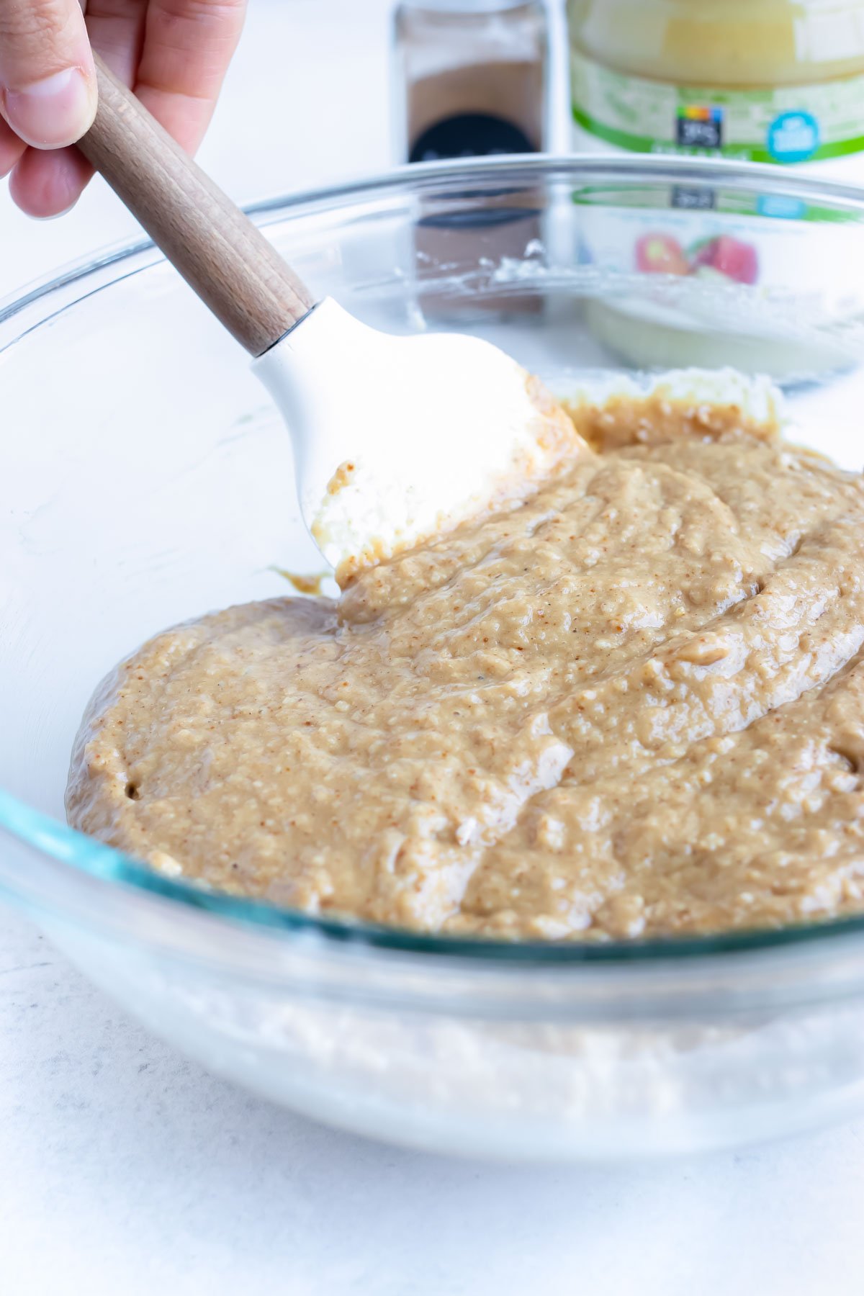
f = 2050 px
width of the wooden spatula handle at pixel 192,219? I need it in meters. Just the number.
0.017

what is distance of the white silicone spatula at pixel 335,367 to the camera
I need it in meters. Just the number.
0.425

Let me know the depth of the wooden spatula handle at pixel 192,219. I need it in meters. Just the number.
0.415

